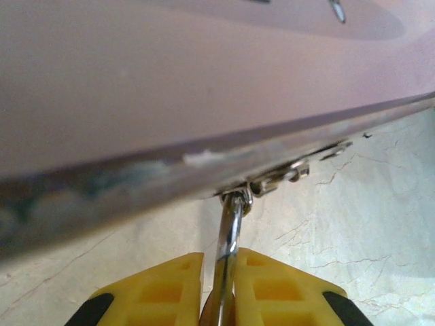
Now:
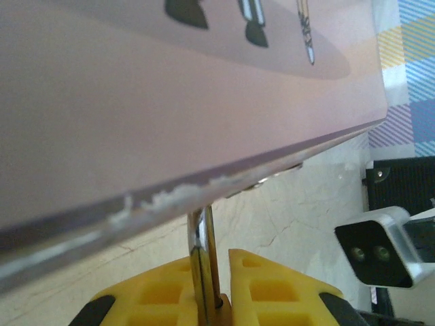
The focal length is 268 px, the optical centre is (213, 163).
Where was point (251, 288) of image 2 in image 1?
on the gripper
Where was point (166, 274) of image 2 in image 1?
on the gripper
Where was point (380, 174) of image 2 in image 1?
out of view
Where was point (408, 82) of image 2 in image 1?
out of view
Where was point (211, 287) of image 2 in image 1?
on the gripper
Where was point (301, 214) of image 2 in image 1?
[362, 148]
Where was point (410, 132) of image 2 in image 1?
out of view
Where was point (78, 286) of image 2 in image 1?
[130, 228]
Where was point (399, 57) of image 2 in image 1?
out of view
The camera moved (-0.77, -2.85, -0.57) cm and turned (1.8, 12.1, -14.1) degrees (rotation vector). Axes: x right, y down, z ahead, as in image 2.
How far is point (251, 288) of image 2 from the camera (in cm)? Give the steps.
Match in image 1: it moves with the camera, so can't triangulate
Estimated depth ≈ 7.0 cm
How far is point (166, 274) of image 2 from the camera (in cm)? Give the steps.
Match in image 1: it moves with the camera, so can't triangulate
Estimated depth ≈ 7.2 cm
